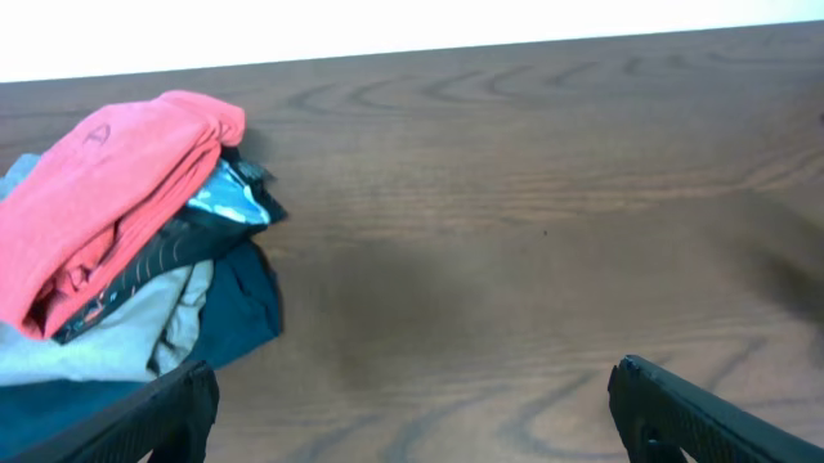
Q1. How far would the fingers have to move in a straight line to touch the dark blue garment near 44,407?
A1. 40.0 cm

